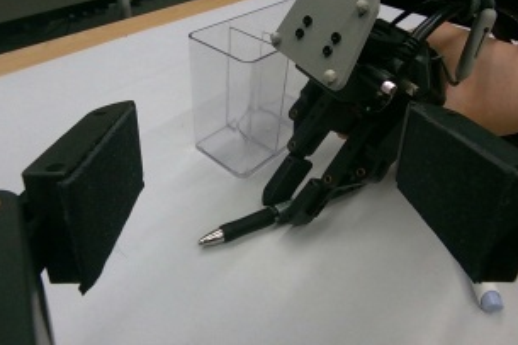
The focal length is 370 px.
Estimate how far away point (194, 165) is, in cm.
30.5
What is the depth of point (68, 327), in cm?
20.0
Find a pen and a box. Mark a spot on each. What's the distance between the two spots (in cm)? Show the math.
Pen: pixel (242, 231), depth: about 24.7 cm
Box: pixel (247, 99), depth: about 24.8 cm
Gap in the image plane: about 8.9 cm
Depth gap = 24.8 - 24.7 = 0.1 cm
Straight-line distance = sqrt(gap in the image plane^2 + depth gap^2) = sqrt(8.9^2 + 0.1^2) = 8.9 cm
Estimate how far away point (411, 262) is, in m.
0.239
